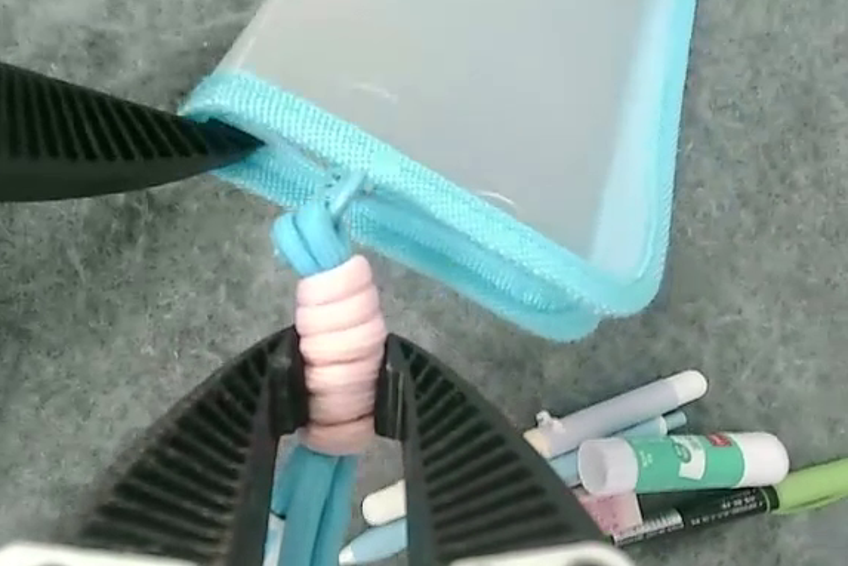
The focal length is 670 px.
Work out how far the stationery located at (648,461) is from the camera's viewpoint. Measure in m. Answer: I'd estimate 0.245 metres.
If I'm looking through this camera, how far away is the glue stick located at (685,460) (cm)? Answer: Around 24.9 centimetres.
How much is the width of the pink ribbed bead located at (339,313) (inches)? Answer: Just about 0.6 inches.
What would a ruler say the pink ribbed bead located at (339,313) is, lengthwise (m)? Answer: It measures roughly 0.036 metres.
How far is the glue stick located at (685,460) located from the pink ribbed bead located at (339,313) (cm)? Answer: 18.2 centimetres or so.
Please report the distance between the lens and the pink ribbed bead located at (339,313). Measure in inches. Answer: 5.1 inches, roughly.
